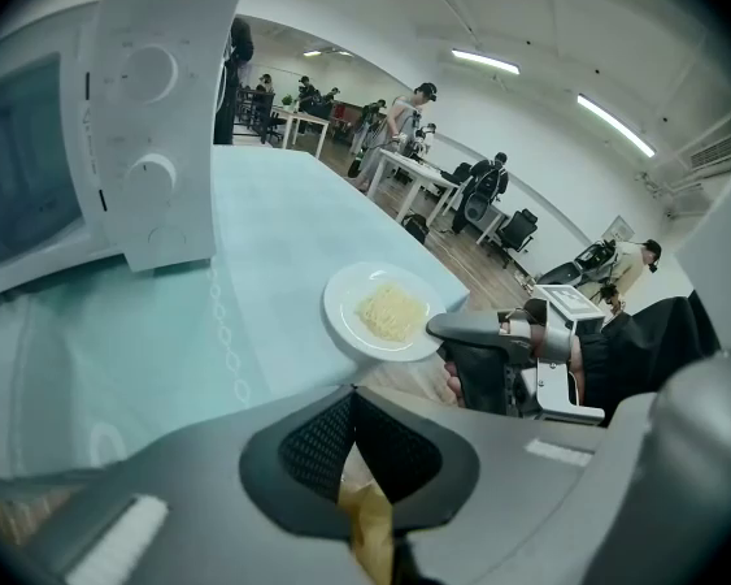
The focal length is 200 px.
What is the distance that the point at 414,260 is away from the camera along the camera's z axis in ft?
1.218

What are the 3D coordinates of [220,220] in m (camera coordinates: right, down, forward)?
(-0.218, -0.109, 0.240)

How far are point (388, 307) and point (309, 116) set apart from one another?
3878 millimetres

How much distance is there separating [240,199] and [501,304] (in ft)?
8.868

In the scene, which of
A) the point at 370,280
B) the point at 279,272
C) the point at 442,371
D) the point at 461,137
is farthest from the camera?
the point at 461,137

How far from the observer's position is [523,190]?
2.953m

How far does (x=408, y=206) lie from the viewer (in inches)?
70.04

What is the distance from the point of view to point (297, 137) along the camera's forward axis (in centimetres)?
388.7

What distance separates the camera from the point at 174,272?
0.526 ft

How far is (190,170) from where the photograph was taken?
10.5 cm

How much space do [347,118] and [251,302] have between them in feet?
22.295

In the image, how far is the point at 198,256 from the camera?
16.3cm

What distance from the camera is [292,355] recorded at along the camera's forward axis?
16.7cm

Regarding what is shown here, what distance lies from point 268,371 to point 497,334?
0.701ft

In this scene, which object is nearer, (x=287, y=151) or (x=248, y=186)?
(x=248, y=186)

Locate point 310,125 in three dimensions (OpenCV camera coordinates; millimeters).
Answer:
(-1305, -4186, 3869)

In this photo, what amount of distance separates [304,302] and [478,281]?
8.344 ft

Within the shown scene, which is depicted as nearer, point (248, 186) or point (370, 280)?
point (370, 280)

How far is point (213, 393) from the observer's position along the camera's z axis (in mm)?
118

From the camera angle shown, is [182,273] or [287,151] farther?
[287,151]

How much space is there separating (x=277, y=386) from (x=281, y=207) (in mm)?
307

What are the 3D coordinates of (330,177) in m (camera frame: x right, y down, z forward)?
(-0.103, -0.351, 0.537)

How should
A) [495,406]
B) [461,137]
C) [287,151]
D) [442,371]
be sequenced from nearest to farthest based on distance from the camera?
[495,406], [287,151], [442,371], [461,137]
